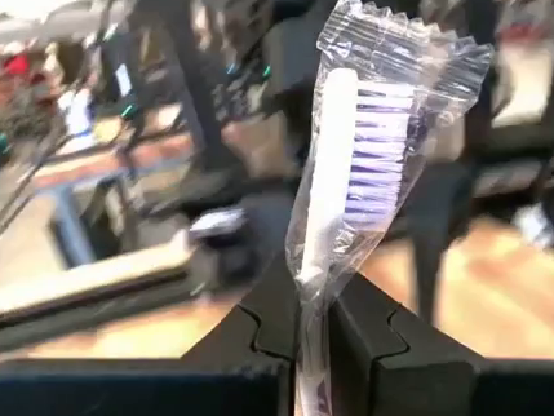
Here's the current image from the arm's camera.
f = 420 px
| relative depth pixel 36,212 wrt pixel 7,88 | -33.0 inches |
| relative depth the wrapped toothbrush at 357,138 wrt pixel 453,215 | -4.3 inches |
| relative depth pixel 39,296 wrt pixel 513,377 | 21.6 inches |
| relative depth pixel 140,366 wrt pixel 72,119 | -62.6 inches |
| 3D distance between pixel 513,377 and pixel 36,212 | 164.2 inches |
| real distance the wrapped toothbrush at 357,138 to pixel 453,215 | 5.0 inches |
